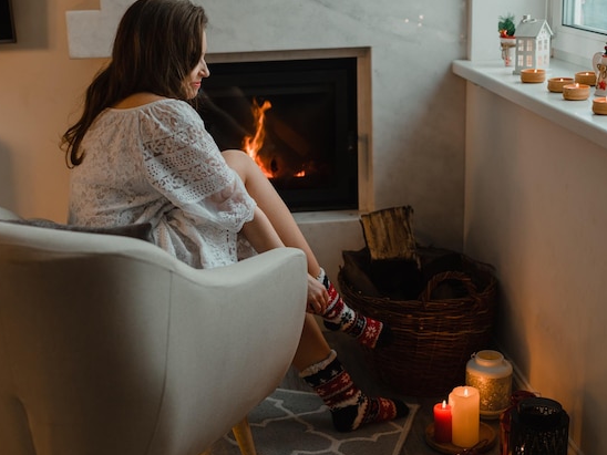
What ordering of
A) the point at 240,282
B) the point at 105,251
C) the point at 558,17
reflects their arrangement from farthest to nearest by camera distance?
the point at 558,17
the point at 240,282
the point at 105,251

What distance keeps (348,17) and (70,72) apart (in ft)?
2.96

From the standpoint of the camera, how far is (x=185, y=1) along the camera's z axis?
218 centimetres

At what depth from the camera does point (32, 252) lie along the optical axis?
4.78 ft

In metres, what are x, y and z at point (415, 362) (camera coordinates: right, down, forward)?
(0.31, 0.37, 2.58)

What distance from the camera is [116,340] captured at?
1.49 m

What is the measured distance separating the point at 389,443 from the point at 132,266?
1.16 metres

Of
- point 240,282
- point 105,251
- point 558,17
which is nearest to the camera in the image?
point 105,251

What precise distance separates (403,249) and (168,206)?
0.89 meters

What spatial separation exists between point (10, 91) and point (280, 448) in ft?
4.82

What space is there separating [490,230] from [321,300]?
745 mm

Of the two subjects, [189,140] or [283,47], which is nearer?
[189,140]

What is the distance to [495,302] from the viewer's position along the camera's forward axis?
8.54 ft

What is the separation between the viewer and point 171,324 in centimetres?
155

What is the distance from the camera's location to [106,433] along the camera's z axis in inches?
61.5

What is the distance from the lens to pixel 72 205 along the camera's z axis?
2.22 m

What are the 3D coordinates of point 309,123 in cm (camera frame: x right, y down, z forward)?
(2, -34, 314)

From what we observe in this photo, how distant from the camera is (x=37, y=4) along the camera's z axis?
117 inches

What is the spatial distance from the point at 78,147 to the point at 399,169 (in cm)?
119

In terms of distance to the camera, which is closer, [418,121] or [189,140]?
[189,140]

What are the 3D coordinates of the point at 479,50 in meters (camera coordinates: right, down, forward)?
(0.54, -0.54, 2.91)

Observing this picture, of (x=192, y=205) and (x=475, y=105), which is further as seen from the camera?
(x=475, y=105)

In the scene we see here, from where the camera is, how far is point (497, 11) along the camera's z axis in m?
2.89
